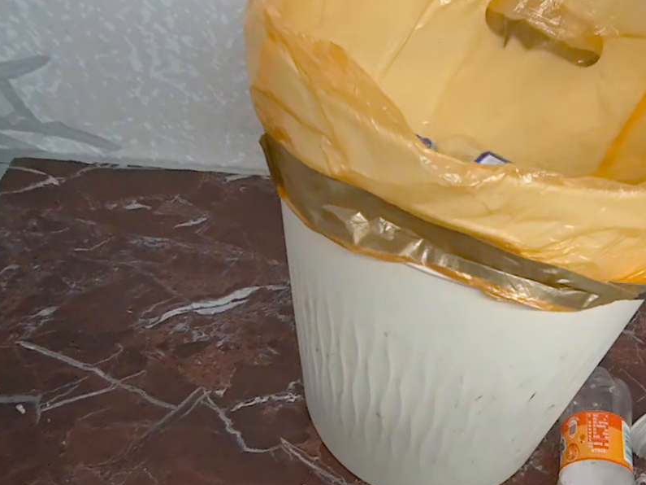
| the spot at pixel (23, 21) range from camera | 62 cm. |
| foreground pick, the spot at pixel (641, 456) vs the spot at pixel (235, 183) | The spot at pixel (641, 456). |
| estimated 3D distance, the spot at pixel (641, 456) to the spot at pixel (350, 320) | 30 cm. |
| the spot at pixel (350, 320) z distance from camera | 30 cm. |
